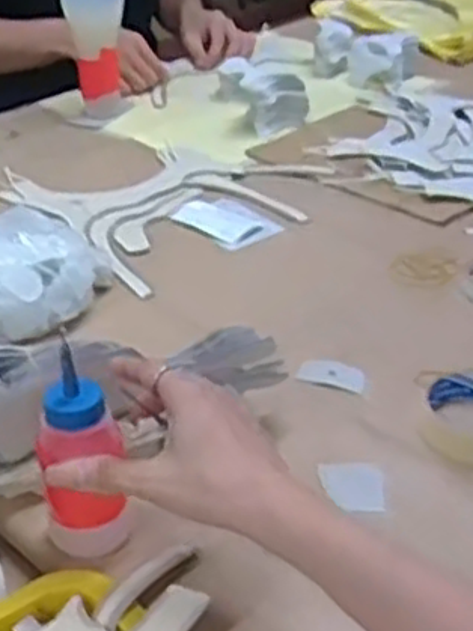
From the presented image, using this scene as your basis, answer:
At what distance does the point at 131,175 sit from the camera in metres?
1.005

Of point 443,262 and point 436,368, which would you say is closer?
point 436,368

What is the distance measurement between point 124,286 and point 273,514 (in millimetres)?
408

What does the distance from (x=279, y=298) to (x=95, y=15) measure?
0.478 metres

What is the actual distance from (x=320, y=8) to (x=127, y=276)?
86.1 centimetres

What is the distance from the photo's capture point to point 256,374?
2.087 feet

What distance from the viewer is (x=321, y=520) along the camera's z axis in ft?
1.411

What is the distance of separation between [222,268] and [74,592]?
0.397m

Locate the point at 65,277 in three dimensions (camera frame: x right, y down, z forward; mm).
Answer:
(-138, -30, 742)

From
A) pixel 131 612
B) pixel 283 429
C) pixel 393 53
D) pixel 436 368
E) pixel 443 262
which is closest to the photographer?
pixel 131 612

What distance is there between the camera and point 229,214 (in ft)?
3.045

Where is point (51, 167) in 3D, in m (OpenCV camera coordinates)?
(-0.201, -0.160, 1.011)

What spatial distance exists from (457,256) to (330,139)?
25.1 cm

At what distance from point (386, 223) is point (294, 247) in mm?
107

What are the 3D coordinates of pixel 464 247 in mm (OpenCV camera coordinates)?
(212, -62, 890)

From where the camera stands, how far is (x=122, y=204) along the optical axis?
0.936 meters

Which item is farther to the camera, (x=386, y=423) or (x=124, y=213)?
(x=124, y=213)

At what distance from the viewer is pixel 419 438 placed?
0.648 metres

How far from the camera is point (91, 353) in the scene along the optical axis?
1.899ft

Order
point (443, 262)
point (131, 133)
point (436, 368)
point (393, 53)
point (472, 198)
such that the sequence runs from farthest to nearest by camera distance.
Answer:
point (393, 53) → point (131, 133) → point (472, 198) → point (443, 262) → point (436, 368)

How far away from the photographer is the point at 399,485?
0.616m

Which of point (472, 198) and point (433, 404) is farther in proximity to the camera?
point (472, 198)

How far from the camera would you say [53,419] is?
20.23 inches
